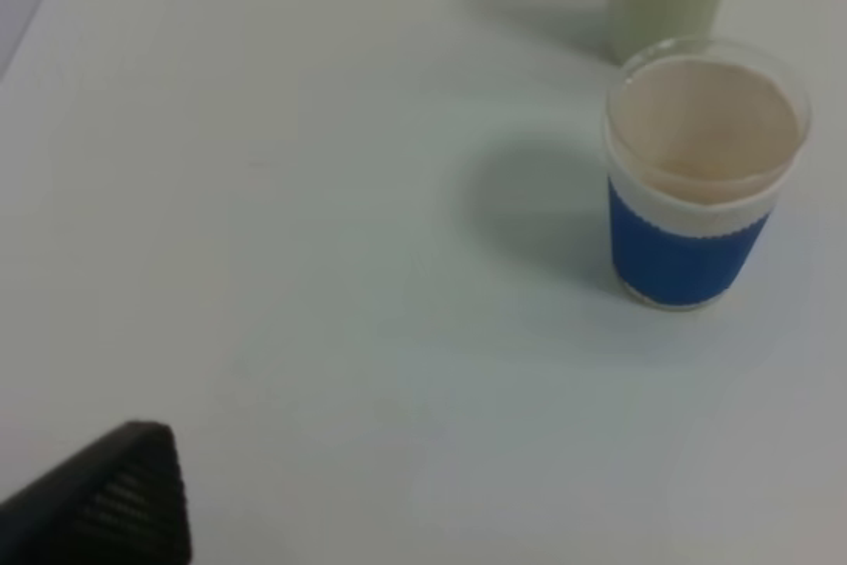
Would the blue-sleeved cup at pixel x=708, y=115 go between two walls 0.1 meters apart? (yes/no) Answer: Yes.
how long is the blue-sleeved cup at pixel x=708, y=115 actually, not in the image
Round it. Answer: 0.11 meters.
